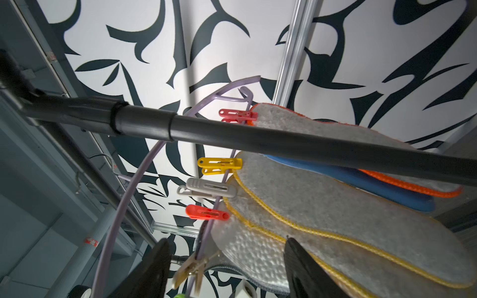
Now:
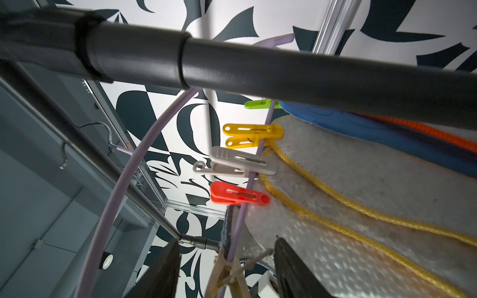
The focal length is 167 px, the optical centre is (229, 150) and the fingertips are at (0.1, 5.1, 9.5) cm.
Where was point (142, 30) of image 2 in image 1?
[148, 111]
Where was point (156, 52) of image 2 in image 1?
[155, 123]
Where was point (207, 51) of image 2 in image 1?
[185, 123]
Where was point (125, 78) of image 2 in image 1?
[136, 136]
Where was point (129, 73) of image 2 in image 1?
[139, 134]
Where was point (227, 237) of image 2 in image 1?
[198, 244]
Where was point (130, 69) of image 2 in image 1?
[140, 132]
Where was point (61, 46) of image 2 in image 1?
[101, 121]
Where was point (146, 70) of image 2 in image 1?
[149, 133]
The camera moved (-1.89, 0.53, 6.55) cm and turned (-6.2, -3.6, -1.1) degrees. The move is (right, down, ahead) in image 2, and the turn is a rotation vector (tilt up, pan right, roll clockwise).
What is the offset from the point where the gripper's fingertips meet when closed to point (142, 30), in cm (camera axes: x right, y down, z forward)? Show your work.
In image 1: (148, 111)
Lens distortion: small
With the camera's turn undone = (148, 111) rotated by (6.2, 3.6, 1.1) degrees = (159, 91)
Shift in y = 91 − 30 = 61 px
Pixels from centre = 91 − 150 = -59 px
Depth = (focal length × move down − pixels from centre × move ahead) / shift = (167 × 0.53 − (-59) × 6.55) / 61 = (88.51 − (-386.45)) / 61 = 474.96 / 61 = 7.8 cm
Right of the camera ≈ -4.0 cm
Down from the camera ≈ -5.2 cm
Offset = (right, down, depth) − fingertips = (-4.0, -5.2, 7.8) − (0.1, 5.1, 9.5) = (-4.1, -10.3, -1.7) cm
Would closing now pinch that exact spot? no
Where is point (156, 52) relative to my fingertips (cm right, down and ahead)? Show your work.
In image 1: (155, 123)
Lens distortion: small
With the camera's turn undone = (155, 123) rotated by (6.2, 3.6, 1.1) degrees = (166, 104)
Shift in y = 104 − 52 = 52 px
Pixels from centre = 104 − 150 = -46 px
Depth = (focal length × move down − pixels from centre × move ahead) / shift = (167 × 0.53 − (-46) × 6.55) / 52 = (88.51 − (-301.3)) / 52 = 389.81 / 52 = 7.5 cm
Right of the camera ≈ -3.3 cm
Down from the camera ≈ -4.1 cm
Offset = (right, down, depth) − fingertips = (-3.3, -4.1, 7.5) − (0.1, 5.1, 9.5) = (-3.4, -9.2, -2.0) cm
Would closing now pinch that exact spot? no
